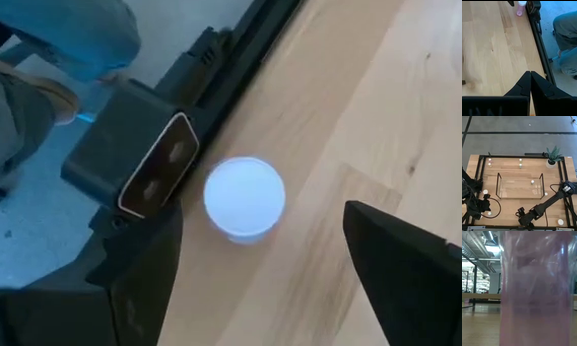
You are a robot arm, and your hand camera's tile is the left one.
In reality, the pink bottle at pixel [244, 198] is 27 mm wide.
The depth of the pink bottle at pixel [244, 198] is 107 mm.
